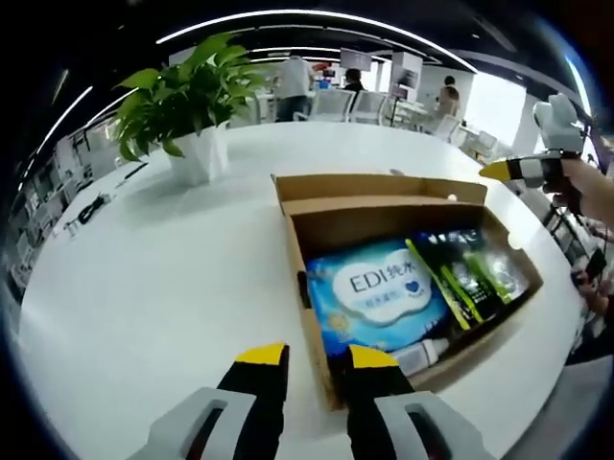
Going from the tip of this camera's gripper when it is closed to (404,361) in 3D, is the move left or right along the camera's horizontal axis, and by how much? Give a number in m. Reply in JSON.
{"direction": "right", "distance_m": 0.077}

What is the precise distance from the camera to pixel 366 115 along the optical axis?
2058 mm

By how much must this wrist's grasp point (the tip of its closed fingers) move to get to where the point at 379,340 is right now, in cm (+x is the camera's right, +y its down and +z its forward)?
(5.5, 2.8, 3.0)

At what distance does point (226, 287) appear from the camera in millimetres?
224

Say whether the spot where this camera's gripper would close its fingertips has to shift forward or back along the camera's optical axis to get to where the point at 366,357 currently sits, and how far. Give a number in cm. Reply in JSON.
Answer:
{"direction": "back", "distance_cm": 3.9}

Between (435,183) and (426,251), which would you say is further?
(435,183)

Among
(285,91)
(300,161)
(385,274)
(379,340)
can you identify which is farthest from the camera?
(285,91)

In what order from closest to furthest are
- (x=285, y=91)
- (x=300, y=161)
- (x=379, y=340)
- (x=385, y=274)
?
1. (x=379, y=340)
2. (x=385, y=274)
3. (x=300, y=161)
4. (x=285, y=91)

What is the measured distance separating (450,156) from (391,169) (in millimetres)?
473

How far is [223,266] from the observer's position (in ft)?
0.803

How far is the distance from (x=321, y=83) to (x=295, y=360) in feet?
19.467

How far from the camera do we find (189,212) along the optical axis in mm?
322

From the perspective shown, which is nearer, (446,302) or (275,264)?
(446,302)

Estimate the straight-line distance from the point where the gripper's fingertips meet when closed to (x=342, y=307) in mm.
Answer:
59

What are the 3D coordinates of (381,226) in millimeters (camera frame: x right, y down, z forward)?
(70, -24, 214)

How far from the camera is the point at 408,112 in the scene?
112.71 inches

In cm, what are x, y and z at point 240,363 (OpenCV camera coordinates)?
(-3.6, 5.3, 7.8)

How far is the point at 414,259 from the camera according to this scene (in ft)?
0.683

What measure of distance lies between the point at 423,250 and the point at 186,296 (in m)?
0.285

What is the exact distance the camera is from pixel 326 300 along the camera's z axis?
0.184m

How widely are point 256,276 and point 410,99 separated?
13.466ft

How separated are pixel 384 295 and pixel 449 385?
0.447 ft

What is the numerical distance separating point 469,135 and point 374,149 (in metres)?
4.348

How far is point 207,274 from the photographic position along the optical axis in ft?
0.769

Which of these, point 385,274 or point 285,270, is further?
point 285,270

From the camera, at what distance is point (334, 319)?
17.0 cm

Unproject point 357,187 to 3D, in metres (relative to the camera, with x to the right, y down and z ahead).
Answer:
(0.070, -0.107, 0.338)
